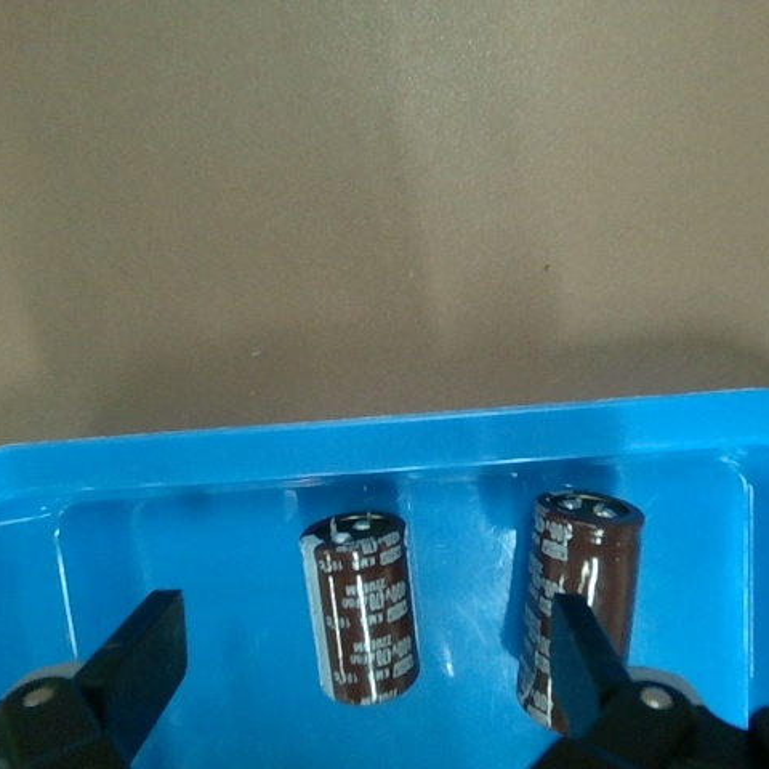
How much jaw opening does the brown capacitor at x=354, y=553 require? No need to be exact.
Answer: 3 cm
